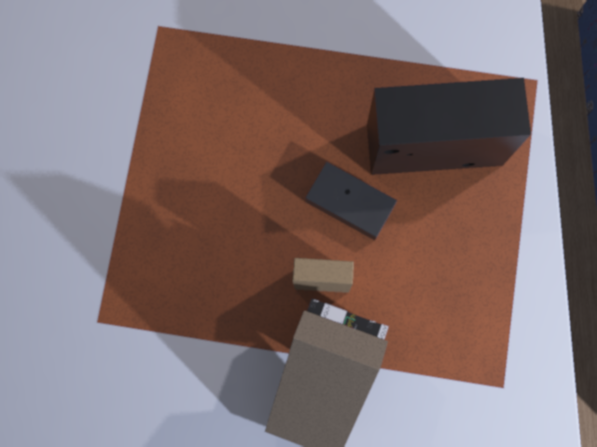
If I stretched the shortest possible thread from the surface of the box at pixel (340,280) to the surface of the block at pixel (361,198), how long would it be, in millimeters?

40

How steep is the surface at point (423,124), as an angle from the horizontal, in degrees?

0

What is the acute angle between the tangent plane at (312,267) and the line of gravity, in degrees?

90

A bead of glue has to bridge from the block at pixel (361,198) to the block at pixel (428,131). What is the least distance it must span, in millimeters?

15

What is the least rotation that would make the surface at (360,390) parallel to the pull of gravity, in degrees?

36

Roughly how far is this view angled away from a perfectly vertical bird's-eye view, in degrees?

11

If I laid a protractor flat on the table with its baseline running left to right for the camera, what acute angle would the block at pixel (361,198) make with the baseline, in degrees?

30

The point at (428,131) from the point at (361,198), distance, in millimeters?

110

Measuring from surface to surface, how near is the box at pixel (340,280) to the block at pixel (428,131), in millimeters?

102

